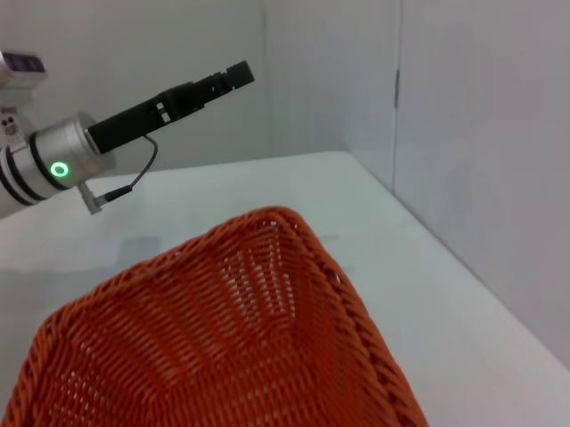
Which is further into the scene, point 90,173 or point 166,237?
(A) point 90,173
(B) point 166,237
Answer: B
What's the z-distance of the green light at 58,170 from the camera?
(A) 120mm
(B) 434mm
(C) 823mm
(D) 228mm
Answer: B
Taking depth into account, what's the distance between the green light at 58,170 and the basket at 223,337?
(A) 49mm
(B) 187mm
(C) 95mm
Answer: B
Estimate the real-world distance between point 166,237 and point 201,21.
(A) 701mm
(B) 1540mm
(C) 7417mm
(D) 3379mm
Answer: A
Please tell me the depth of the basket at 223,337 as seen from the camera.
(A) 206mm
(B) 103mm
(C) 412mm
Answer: C
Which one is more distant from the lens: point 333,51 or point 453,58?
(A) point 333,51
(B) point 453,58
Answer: A
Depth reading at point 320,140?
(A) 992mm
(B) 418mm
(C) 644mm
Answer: A
